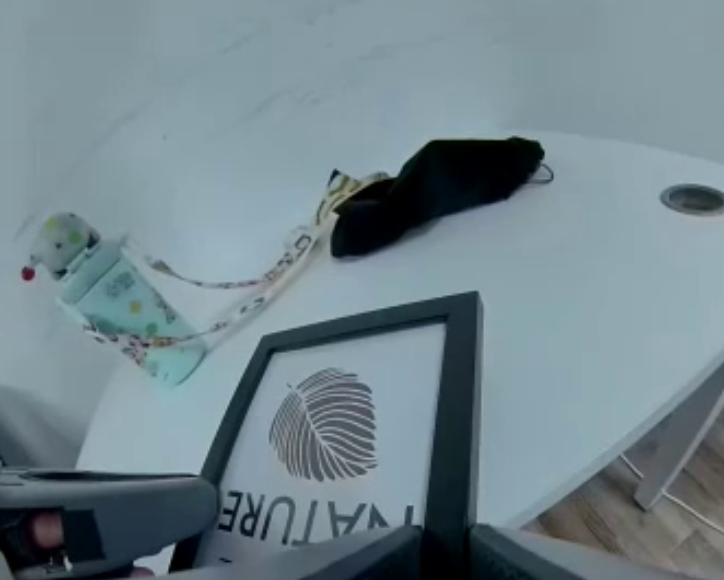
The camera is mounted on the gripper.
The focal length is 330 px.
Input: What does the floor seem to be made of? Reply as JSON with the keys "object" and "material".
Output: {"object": "floor", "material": "wood or wood-look planks"}
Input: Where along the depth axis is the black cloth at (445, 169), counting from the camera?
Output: approximately 0.356 m
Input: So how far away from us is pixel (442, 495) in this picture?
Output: approximately 0.098 m
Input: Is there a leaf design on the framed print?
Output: Yes, there is.
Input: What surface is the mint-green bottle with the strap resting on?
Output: It is resting on a white table with a rounded edge.
